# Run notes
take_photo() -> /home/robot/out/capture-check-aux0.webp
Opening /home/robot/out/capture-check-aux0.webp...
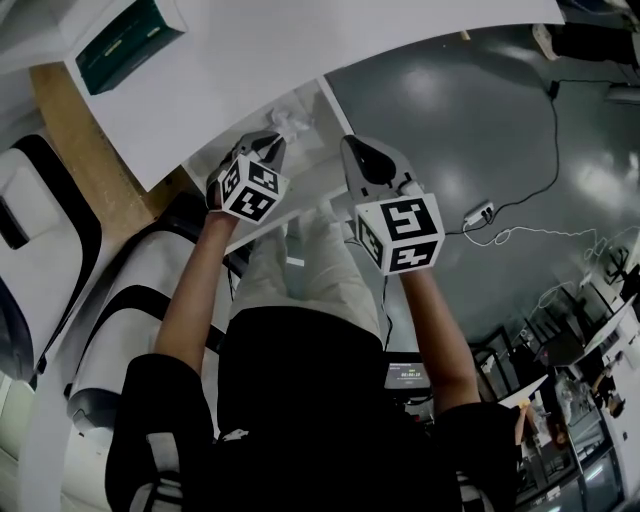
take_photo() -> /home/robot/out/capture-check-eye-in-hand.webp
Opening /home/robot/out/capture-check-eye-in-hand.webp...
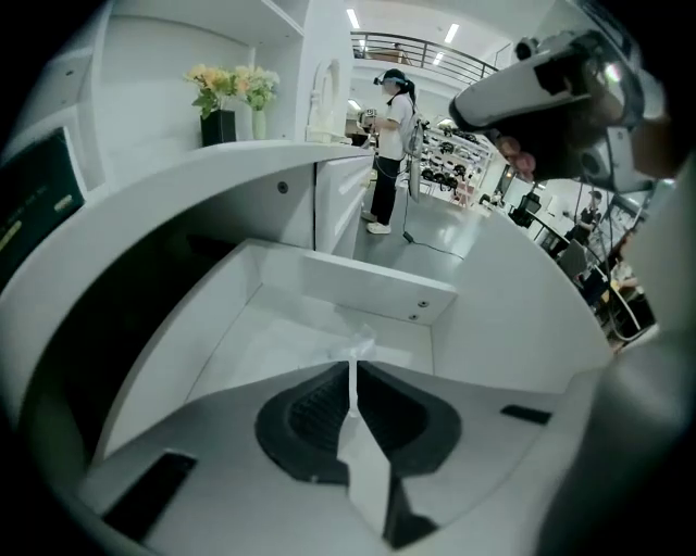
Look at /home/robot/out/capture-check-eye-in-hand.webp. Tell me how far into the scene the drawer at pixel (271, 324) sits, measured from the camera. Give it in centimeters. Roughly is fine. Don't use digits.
Twenty-two centimetres

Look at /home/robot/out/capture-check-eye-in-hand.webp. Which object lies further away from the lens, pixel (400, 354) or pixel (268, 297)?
Pixel (268, 297)

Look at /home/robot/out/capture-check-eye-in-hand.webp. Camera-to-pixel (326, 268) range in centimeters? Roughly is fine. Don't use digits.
Twenty-two centimetres

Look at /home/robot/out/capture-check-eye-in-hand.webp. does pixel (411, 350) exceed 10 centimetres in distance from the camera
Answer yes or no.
Yes

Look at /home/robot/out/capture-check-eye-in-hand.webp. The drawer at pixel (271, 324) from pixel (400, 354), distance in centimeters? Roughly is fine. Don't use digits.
Nineteen centimetres

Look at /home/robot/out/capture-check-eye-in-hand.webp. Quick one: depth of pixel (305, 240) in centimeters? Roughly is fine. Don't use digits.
Twenty-two centimetres

